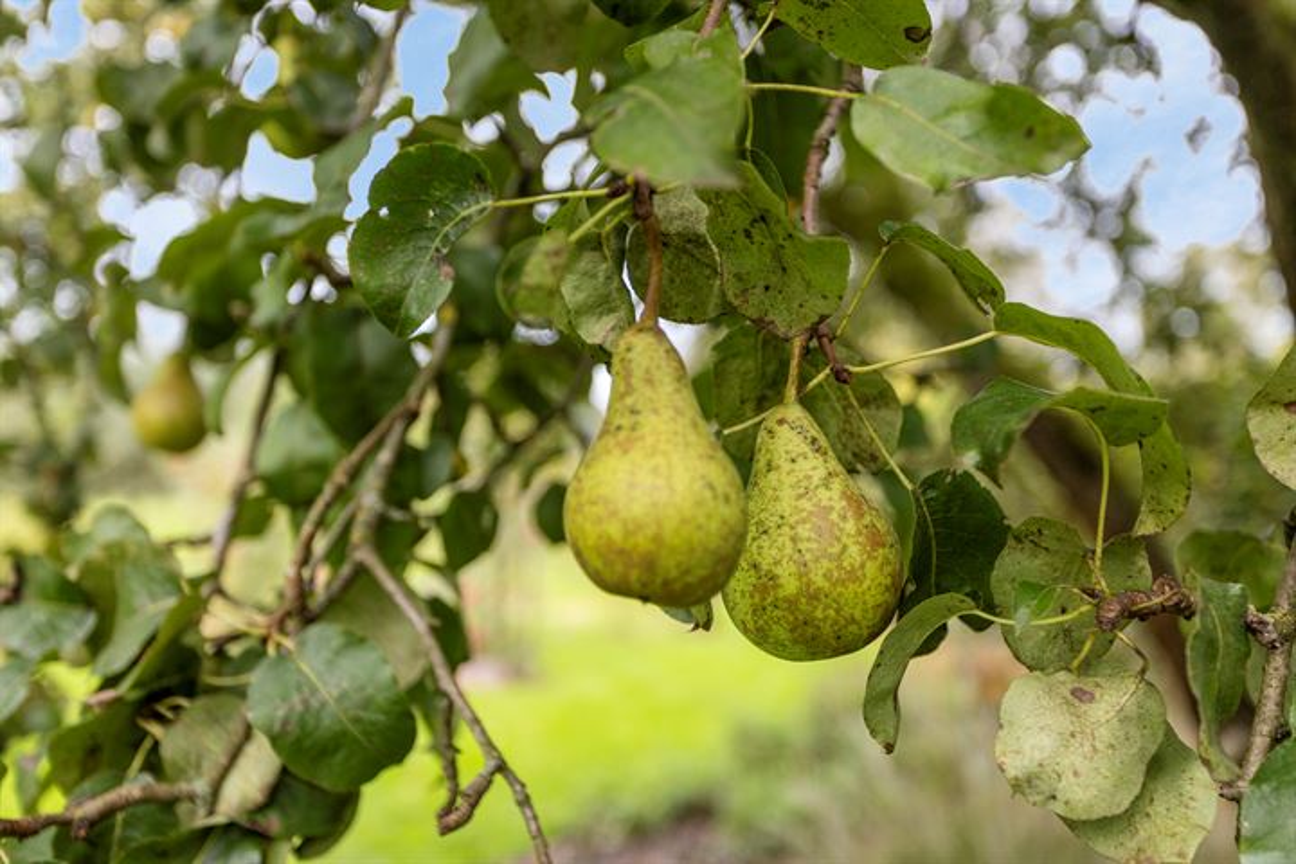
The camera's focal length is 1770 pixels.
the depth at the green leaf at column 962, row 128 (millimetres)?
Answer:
569
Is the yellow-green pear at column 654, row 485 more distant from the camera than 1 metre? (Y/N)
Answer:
N
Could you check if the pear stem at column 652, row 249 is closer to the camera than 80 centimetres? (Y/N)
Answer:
Y
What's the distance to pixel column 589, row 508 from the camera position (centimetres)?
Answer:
55.4
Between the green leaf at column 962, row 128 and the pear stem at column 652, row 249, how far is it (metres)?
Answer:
0.108
